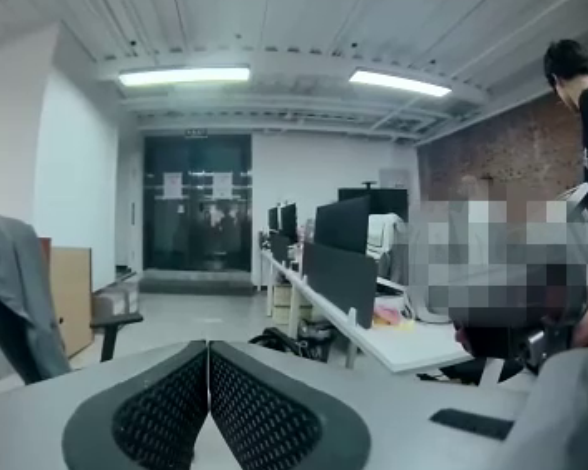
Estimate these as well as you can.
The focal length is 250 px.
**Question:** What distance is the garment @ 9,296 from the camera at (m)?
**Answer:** Roughly 0.35 metres from the viewpoint.

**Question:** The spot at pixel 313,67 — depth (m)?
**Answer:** 2.44 metres, roughly.

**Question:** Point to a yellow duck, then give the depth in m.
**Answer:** This photo doesn't show any yellow duck.

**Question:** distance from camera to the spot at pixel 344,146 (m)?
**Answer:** 4.62 metres, roughly.

